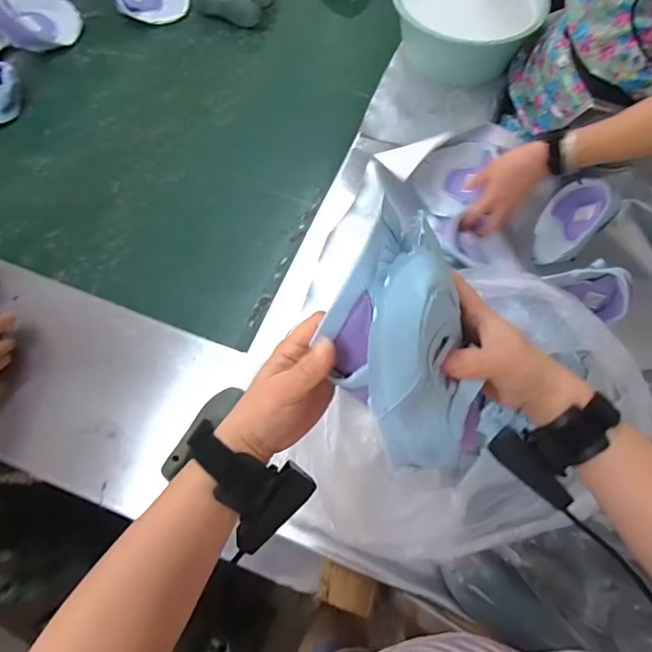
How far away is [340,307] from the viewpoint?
29.6 centimetres

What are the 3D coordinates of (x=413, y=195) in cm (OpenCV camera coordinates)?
(15.7, -23.5, 74.6)

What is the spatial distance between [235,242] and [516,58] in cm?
68.9

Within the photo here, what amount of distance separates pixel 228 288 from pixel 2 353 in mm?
324

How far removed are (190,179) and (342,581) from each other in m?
0.70

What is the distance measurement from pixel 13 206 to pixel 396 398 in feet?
2.69

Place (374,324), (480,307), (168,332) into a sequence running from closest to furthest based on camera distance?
(374,324) → (480,307) → (168,332)

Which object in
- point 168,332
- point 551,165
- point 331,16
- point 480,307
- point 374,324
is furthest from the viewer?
point 331,16

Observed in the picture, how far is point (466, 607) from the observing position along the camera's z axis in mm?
516

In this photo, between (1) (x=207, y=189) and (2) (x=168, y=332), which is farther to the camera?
(1) (x=207, y=189)

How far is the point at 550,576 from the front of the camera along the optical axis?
475mm

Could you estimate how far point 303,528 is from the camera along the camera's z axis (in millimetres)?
565

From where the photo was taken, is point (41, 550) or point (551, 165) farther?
point (41, 550)

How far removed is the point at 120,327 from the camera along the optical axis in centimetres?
68.9

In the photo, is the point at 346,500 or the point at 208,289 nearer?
the point at 346,500

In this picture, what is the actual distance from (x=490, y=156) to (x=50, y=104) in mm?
855

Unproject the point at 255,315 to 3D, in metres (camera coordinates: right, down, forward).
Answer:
(-0.111, -0.020, 0.713)

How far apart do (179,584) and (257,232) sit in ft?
1.95

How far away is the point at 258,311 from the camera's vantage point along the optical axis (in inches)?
28.16

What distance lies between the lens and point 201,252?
79.5cm

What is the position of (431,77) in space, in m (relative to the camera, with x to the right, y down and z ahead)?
(0.217, -0.513, 0.839)

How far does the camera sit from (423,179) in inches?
29.37

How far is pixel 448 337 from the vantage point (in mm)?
316
